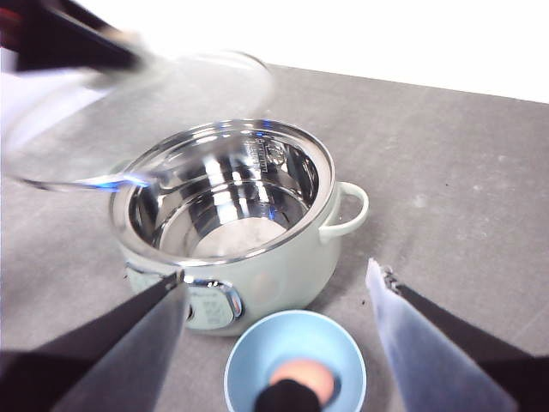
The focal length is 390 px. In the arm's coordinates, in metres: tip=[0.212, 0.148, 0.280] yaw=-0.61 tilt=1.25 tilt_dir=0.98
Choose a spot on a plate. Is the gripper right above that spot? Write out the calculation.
Plate: pixel (244, 361)
Where the gripper would land: below the image
Gap right in the image ≈ -0.048 m
Gap up in the image ≈ 0.095 m
Image right, in the arm's axes = (cos(yaw), sin(yaw)) = (cos(-0.61), sin(-0.61)) = (0.820, -0.573)
Image up, in the arm's axes = (-sin(yaw), cos(yaw)) = (0.573, 0.820)
Move = gap right × image right + gap up × image up = -0.048 × (0.820, -0.573) + 0.095 × (0.573, 0.820) = (0.015, 0.105) m
Target = tip + move = (0.212, 0.148) + (0.015, 0.105) = (0.227, 0.253) m
Distance to move = √(0.015² + 0.105²) = 0.106 m
Lined up (within 0.02 m)? 0.106 ≥ 0.02, so no
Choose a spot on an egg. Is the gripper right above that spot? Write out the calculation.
Egg: pixel (300, 374)
Where the gripper would land: below the image
Gap right in the image ≈ 0.003 m
Gap up in the image ≈ 0.084 m
Image right, in the arm's axes = (cos(yaw), sin(yaw)) = (cos(-0.61), sin(-0.61)) = (0.820, -0.573)
Image up, in the arm's axes = (-sin(yaw), cos(yaw)) = (0.573, 0.820)
Move = gap right × image right + gap up × image up = 0.003 × (0.820, -0.573) + 0.084 × (0.573, 0.820) = (0.051, 0.067) m
Target = tip + move = (0.212, 0.148) + (0.051, 0.067) = (0.263, 0.215) m
Distance to move = √(0.051² + 0.067²) = 0.084 m
Lined up (within 0.02 m)? 0.084 ≥ 0.02, so no
